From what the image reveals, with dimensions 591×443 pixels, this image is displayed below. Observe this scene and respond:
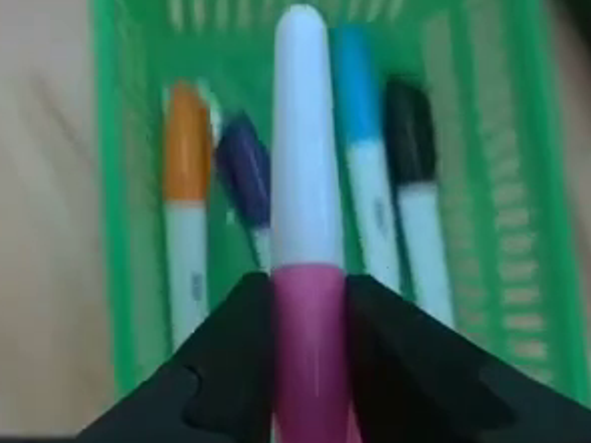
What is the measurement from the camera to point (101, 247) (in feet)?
0.65

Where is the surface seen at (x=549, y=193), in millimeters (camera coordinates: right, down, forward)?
(63, -7, 168)

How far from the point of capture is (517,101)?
17.6 centimetres

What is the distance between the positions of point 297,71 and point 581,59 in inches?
6.06

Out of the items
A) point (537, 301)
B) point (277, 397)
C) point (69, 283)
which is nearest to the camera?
point (277, 397)

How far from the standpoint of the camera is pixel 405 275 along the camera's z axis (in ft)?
0.69

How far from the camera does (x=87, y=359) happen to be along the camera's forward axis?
19.6 centimetres

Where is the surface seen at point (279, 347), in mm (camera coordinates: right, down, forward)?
(-3, 19, 98)

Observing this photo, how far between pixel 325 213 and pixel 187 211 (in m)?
0.09

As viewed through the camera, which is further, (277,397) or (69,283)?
(69,283)

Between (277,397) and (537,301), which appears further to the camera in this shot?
(537,301)

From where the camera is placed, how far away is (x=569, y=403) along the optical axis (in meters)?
0.07

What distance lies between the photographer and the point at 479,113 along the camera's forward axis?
0.19m

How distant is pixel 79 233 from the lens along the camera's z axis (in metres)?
0.20

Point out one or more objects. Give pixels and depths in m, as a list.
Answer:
- orange cap [185,149]: 0.192 m
- pink cap [301,281]: 0.102 m

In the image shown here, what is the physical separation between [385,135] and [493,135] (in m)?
0.04

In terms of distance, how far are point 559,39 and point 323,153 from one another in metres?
0.16

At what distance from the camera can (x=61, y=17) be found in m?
0.20
